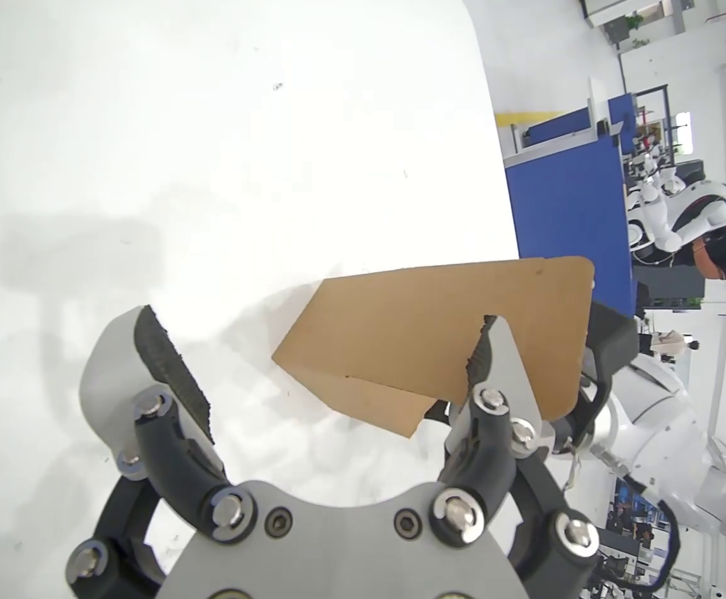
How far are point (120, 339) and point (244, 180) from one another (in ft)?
0.52

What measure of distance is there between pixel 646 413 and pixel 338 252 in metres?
0.29

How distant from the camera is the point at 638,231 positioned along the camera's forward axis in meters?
1.95

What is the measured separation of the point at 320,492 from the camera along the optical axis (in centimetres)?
24.5

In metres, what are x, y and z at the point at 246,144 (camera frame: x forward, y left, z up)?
(0.208, 0.081, 0.108)

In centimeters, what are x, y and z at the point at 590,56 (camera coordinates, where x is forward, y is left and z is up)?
(445.5, -335.7, 358.9)

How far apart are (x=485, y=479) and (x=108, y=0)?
27.7cm

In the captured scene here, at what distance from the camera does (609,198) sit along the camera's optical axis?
2.970 feet

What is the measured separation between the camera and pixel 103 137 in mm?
148

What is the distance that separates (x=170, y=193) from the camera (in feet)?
0.56

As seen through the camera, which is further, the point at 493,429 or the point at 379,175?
the point at 379,175

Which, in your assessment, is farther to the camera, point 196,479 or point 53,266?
point 53,266

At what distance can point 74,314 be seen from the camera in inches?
5.40

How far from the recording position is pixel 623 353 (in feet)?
0.58

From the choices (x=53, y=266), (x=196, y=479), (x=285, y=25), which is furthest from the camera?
(x=285, y=25)

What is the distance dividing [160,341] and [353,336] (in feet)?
0.36

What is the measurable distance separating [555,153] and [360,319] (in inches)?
41.83

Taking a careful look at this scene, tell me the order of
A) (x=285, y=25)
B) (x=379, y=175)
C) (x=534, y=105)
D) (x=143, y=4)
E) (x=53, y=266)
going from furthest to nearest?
(x=534, y=105) → (x=379, y=175) → (x=285, y=25) → (x=143, y=4) → (x=53, y=266)

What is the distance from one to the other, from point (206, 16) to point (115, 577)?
0.932 feet

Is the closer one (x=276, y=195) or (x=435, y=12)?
(x=276, y=195)

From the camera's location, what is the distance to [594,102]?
1591 mm

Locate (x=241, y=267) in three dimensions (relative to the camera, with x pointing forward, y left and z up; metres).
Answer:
(0.203, 0.082, 0.022)

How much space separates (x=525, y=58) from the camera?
113.10 inches
